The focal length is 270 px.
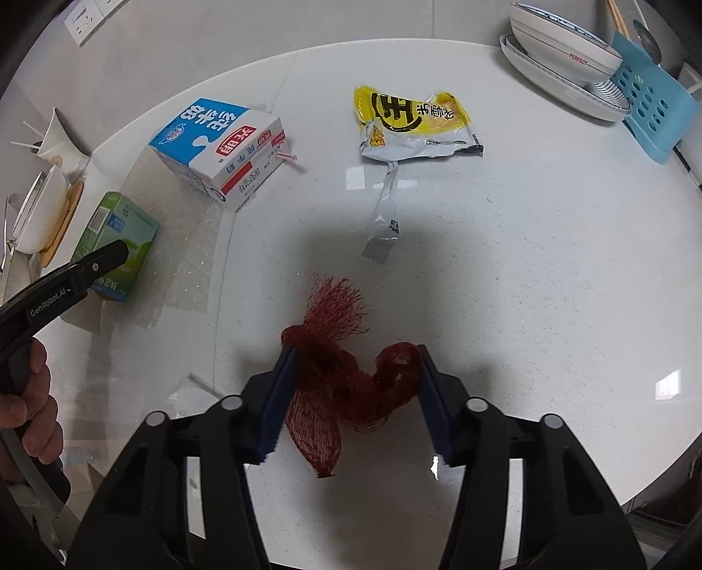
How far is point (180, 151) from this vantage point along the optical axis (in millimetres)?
146

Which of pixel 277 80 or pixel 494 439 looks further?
pixel 277 80

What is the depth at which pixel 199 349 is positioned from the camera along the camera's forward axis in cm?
14.6

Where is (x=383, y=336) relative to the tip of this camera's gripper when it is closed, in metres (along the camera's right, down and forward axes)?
(0.012, -0.011, 0.007)

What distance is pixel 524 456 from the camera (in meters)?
0.060

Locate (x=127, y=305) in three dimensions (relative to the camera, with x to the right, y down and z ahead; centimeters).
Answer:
(-19.2, 1.6, 16.5)

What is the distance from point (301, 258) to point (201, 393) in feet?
0.341

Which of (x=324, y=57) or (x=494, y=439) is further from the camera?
(x=324, y=57)

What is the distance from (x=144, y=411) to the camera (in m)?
0.135

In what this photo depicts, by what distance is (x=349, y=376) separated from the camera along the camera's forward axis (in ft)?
0.356

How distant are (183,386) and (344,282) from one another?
0.123 m

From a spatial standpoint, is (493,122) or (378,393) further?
(493,122)

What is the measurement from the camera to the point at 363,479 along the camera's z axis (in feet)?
0.369

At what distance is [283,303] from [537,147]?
0.231 metres

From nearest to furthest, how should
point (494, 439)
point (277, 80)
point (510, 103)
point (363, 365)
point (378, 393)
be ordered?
1. point (494, 439)
2. point (378, 393)
3. point (363, 365)
4. point (510, 103)
5. point (277, 80)

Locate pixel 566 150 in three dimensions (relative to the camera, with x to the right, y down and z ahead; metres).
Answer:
(0.187, -0.121, 0.165)

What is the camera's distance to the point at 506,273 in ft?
0.455

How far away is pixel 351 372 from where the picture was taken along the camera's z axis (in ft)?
0.366

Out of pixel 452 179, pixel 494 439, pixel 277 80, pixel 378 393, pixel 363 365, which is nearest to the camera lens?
pixel 494 439

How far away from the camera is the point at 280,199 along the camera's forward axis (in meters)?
0.175

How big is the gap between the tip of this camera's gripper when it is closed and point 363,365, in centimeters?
0.5

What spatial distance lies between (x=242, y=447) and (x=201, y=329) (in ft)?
0.369

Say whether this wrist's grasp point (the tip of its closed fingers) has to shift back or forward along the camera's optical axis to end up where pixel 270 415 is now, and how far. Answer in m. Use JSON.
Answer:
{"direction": "back", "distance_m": 0.054}

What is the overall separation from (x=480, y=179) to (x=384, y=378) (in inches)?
5.63

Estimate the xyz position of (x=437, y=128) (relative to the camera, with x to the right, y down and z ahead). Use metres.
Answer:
(0.059, -0.117, 0.171)

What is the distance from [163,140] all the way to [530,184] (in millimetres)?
282

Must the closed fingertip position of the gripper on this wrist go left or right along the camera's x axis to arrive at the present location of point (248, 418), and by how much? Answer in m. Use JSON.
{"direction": "left", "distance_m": 0.034}
